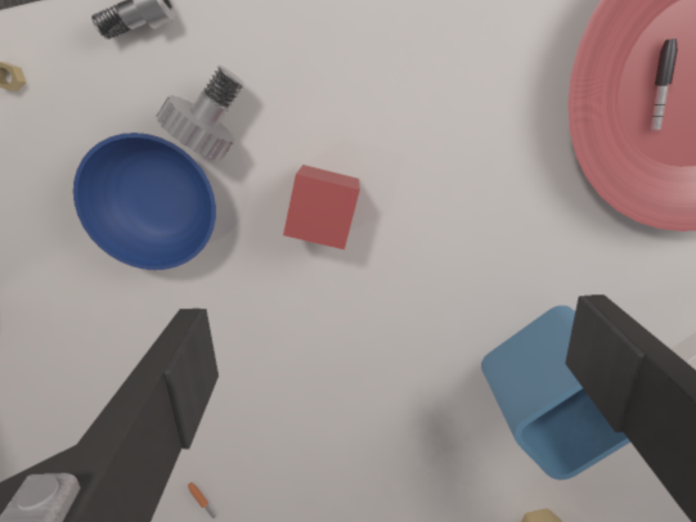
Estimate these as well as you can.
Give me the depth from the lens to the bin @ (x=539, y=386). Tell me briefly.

About 30 cm from the camera.

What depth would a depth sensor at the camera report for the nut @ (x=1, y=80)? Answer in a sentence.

It's about 29 cm away.

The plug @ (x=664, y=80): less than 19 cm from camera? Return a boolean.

false

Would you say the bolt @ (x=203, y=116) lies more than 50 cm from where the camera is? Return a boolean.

false

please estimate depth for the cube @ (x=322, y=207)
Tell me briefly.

Close to 28 cm.

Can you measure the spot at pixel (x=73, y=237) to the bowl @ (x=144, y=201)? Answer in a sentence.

It comes to 7 cm.

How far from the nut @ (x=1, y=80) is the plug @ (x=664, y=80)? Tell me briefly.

Just about 44 cm.

